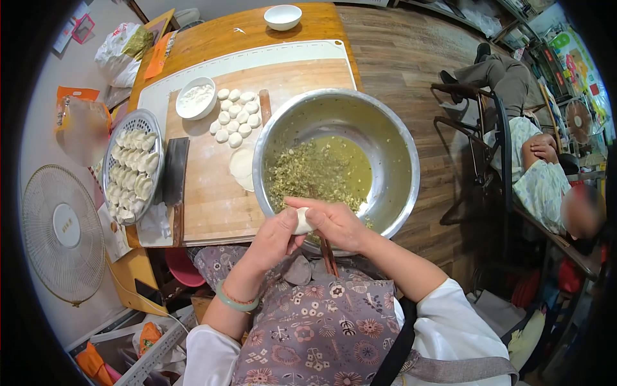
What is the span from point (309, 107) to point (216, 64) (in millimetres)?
414

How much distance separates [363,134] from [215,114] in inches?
16.02

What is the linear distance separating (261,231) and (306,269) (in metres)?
0.100

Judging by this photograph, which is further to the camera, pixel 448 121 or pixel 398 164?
pixel 448 121

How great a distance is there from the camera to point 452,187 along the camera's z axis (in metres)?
1.141

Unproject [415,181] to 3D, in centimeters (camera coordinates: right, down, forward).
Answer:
(20.5, -1.6, 39.5)

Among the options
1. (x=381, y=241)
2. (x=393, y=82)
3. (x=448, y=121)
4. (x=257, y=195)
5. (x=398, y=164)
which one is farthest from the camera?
(x=393, y=82)

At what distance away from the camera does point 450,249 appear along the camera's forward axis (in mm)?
1096

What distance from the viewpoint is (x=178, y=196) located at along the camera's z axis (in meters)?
0.447

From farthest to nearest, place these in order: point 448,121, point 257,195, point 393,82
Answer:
point 393,82, point 448,121, point 257,195

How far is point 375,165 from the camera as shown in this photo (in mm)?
496

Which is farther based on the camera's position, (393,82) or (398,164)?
(393,82)

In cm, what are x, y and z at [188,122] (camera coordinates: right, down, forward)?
(-38.8, -19.6, 46.5)

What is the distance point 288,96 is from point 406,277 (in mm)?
505

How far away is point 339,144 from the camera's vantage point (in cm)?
49.8

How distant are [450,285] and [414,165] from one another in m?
0.261

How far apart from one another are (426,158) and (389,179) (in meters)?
0.854

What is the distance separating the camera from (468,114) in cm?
138.5

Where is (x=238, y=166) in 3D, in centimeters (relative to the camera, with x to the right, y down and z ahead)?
(-20.8, -5.7, 47.2)

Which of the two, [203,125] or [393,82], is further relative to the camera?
[393,82]

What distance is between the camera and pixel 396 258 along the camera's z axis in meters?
0.275

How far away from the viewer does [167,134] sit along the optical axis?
45.9 centimetres

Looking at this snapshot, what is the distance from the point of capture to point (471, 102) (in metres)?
1.400
